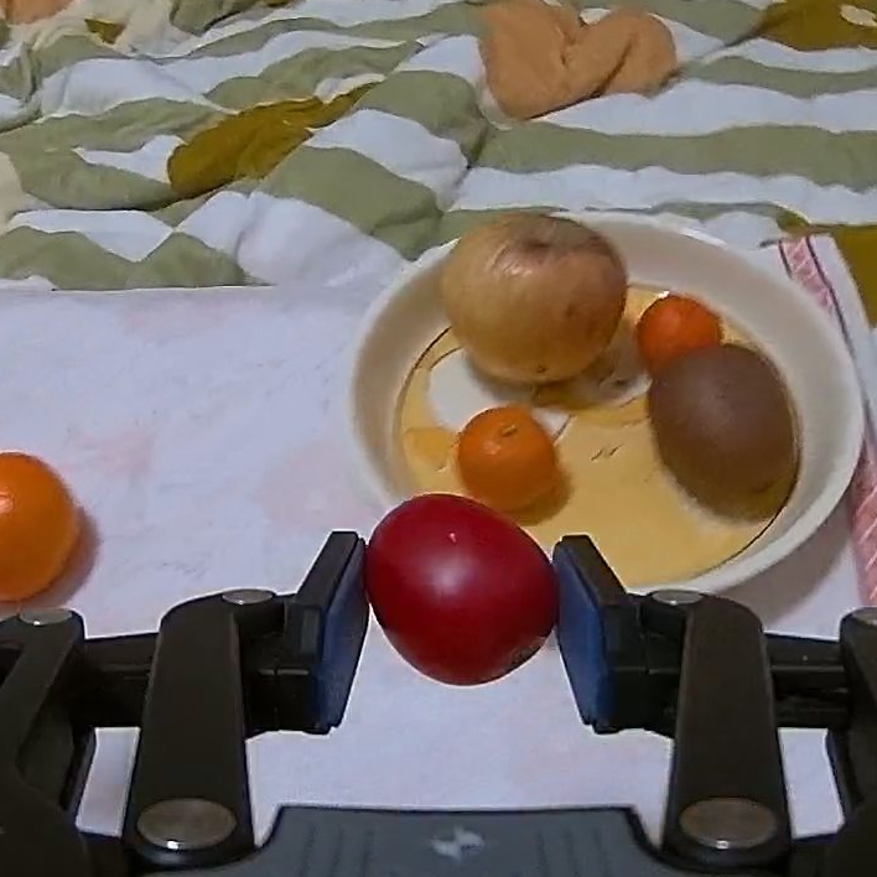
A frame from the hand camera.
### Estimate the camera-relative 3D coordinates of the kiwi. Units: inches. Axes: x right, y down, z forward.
(3.8, 1.0, 12.7)

